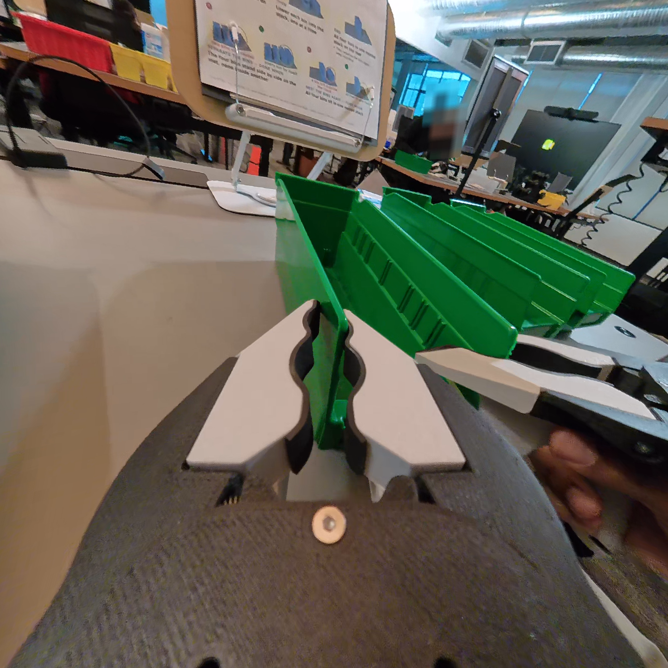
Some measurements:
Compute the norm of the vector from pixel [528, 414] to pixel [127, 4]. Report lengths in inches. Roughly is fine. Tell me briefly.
Between pixel [528, 414] and pixel [127, 4], the distance is 132 in.

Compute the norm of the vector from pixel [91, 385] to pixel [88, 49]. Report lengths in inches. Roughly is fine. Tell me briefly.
Between pixel [91, 385] and pixel [88, 49], the distance is 69 in.

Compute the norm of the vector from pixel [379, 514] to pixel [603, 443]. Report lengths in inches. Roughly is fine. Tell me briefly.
Between pixel [379, 514] and pixel [603, 443], the distance is 6 in.

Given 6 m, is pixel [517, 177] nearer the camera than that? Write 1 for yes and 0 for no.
1

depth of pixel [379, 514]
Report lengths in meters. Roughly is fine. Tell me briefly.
The camera sees pixel [379, 514] at a depth of 0.05 m.

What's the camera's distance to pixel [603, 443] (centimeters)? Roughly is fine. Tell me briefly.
The camera is separated from pixel [603, 443] by 13 cm.

